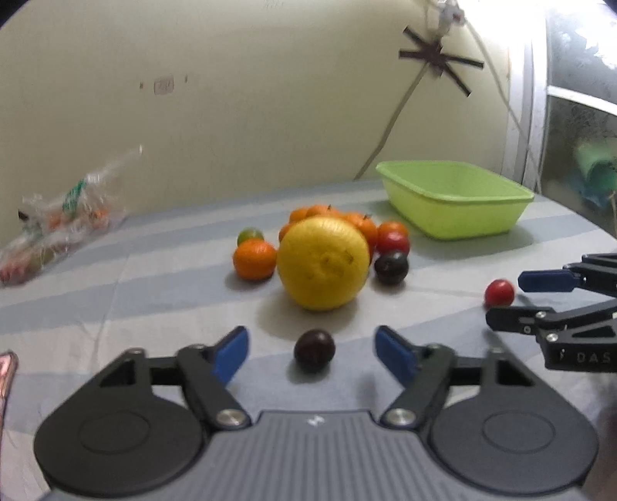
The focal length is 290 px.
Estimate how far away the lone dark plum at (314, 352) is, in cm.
16.7
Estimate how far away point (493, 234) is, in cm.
29.7
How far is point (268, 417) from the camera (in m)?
0.063
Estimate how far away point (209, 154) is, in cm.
42.7
